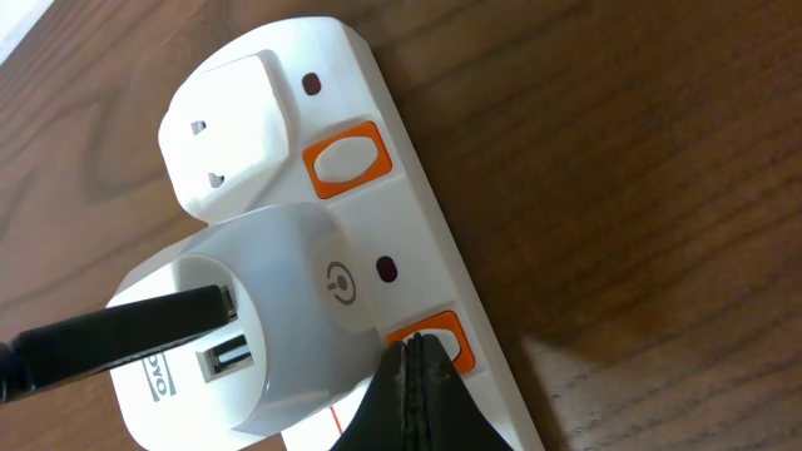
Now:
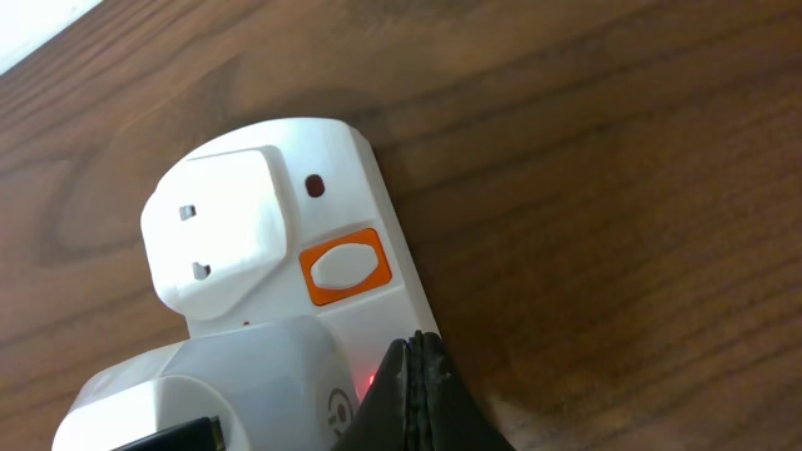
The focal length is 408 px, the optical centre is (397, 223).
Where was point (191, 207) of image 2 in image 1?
[201, 122]
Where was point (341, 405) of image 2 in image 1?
[341, 276]
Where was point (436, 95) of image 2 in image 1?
out of view
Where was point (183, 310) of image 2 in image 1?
[205, 217]
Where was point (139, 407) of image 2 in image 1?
[163, 286]
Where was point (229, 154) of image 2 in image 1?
[229, 64]
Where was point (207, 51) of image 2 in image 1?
out of view
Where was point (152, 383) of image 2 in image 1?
[172, 264]
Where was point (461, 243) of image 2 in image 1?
[465, 134]
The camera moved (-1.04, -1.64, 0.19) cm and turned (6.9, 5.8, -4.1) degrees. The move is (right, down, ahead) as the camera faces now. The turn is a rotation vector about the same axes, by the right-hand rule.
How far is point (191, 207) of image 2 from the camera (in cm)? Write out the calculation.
Same point in image 1: (201, 122)
Lens distortion: small
Without the rotation = (201, 122) rotated by (-6.9, -5.8, 4.1) degrees = (160, 153)
Parallax in y = 153 - 207 = -54 px
Pixels from centre = 153 - 223 = -70 px
Depth = (focal length * move down - pixels from centre * move ahead) / parallax = (408 * (-1.64) - (-70) * 0.19) / (-54) = (-669.12 - (-13.3)) / (-54) = -655.82 / (-54) = 12.1 cm
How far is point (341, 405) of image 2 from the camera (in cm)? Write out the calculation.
Same point in image 1: (341, 276)
Lens distortion: small
Without the rotation = (341, 276) rotated by (-6.9, -5.8, 4.1) degrees = (291, 323)
Parallax in y = 323 - 405 = -82 px
Pixels from centre = 323 - 223 = 100 px
Depth = (focal length * move down - pixels from centre * move ahead) / parallax = (408 * (-1.64) - 100 * 0.19) / (-82) = (-669.12 - 19) / (-82) = -688.12 / (-82) = 8.4 cm
